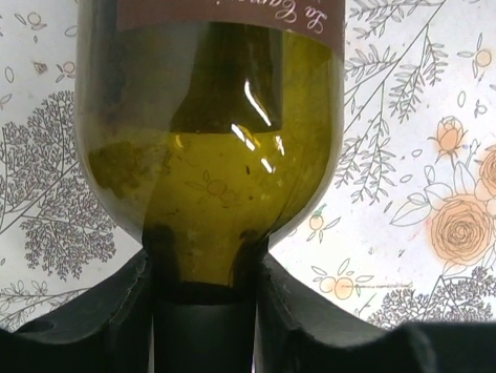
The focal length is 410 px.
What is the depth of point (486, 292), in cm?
24.3
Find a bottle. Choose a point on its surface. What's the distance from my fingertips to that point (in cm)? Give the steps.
Where the fingertips would meet: at (204, 252), depth ≈ 14.9 cm
Bottle: at (210, 80), depth ≈ 8.4 cm
Ahead = object depth - fingertip depth = 8.4 - 14.9 = -6.5 cm
Right of the fingertips ≈ 0.2 cm
Down from the fingertips ≈ -4.4 cm
Total distance = √(ahead² + right² + down²) = √((-6.5)² + 0.2² + (-4.4)²) = 7.9 cm
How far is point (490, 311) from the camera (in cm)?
24.4
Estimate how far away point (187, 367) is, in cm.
10.6
